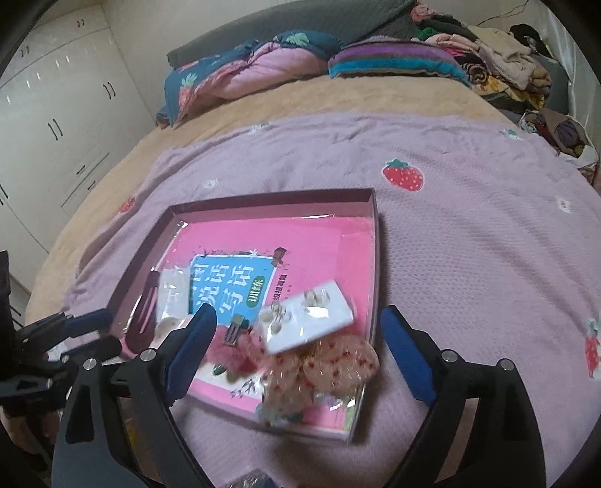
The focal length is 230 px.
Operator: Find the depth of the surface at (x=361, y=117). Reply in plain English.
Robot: The surface at (x=361, y=117) has a depth from the camera of 41.5 cm.
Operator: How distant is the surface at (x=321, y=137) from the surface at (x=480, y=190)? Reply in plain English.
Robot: The distance from the surface at (x=480, y=190) to the surface at (x=321, y=137) is 28.5 cm.
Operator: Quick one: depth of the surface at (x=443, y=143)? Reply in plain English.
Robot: The distance between the lens and the surface at (x=443, y=143) is 30.3 cm.
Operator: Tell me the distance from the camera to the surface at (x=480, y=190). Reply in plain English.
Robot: The distance between the lens and the surface at (x=480, y=190) is 21.8 cm.
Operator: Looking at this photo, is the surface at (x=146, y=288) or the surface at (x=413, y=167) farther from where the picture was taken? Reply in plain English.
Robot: Between the surface at (x=146, y=288) and the surface at (x=413, y=167), the more distant from the lens is the surface at (x=413, y=167).
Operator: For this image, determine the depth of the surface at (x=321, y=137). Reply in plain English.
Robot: The depth of the surface at (x=321, y=137) is 39.0 cm.
